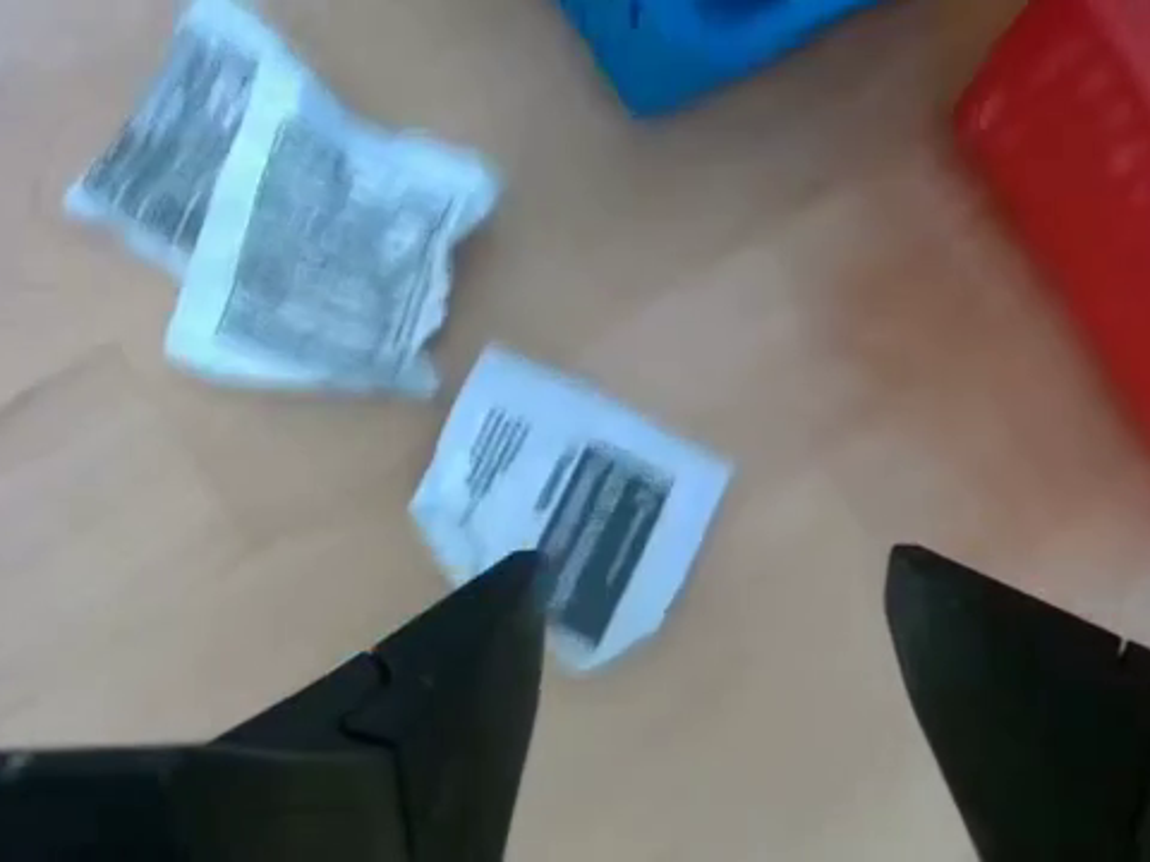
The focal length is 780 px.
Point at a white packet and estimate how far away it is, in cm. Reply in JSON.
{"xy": [573, 501], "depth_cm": 15.2}
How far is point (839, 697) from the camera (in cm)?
16.4
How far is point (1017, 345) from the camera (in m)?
0.176
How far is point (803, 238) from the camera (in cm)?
16.7
